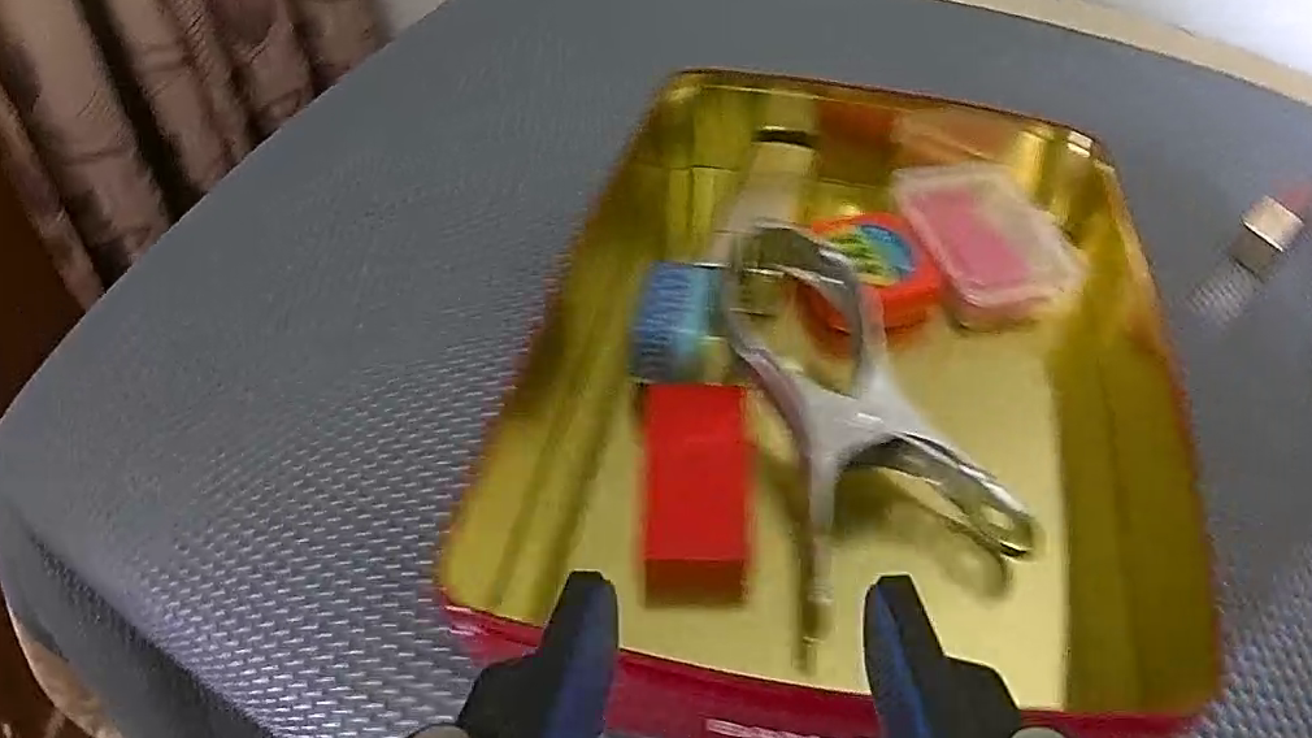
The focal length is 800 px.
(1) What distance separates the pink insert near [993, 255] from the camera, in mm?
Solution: 285 mm
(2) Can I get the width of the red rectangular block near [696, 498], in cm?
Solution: 3.0 cm
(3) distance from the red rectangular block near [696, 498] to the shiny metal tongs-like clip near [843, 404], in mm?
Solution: 49 mm
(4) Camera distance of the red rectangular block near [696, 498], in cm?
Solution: 22.0 cm
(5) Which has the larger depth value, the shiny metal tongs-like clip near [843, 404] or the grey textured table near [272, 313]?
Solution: the grey textured table
